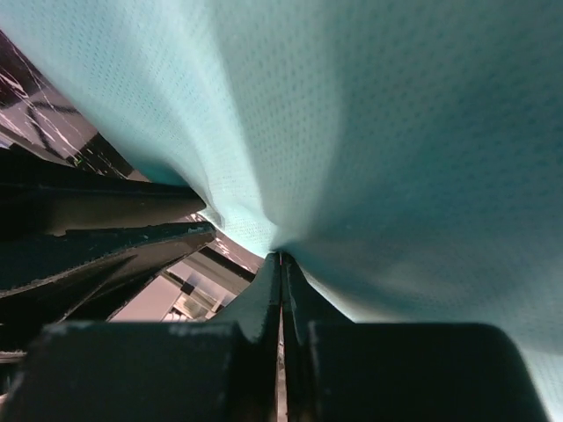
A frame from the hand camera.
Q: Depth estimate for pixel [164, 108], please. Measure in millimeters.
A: 104
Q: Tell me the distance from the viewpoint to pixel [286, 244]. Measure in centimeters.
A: 13.4
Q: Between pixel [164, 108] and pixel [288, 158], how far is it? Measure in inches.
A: 1.7
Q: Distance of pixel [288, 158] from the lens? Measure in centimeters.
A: 9.0
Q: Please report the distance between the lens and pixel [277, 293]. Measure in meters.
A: 0.098
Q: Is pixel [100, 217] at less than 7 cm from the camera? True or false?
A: false
